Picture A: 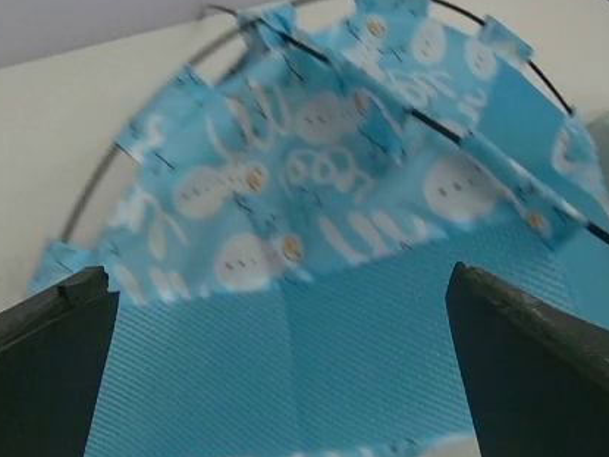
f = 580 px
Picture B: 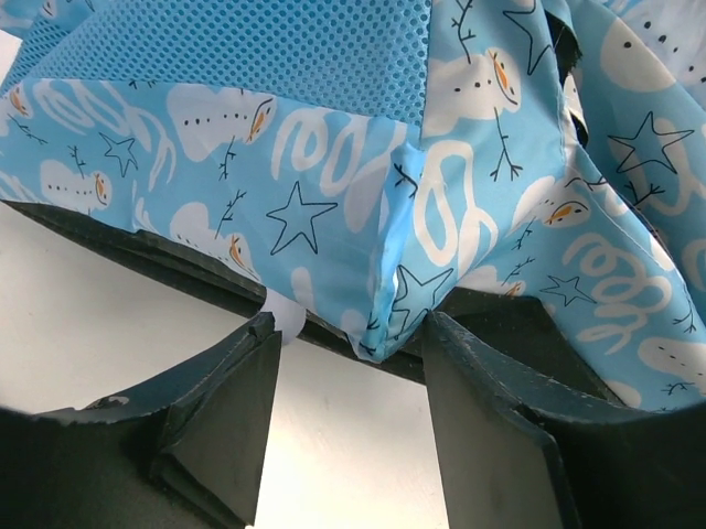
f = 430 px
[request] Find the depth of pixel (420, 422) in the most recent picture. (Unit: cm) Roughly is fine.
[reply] ~43 centimetres.
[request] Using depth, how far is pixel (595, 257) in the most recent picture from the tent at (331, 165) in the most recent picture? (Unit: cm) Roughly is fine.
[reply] ~12 centimetres.
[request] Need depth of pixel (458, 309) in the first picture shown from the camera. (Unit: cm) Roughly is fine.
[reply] ~14 centimetres.
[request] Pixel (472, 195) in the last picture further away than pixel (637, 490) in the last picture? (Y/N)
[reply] Y.
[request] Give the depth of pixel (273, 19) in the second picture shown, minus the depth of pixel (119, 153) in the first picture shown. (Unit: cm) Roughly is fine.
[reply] -42 centimetres.
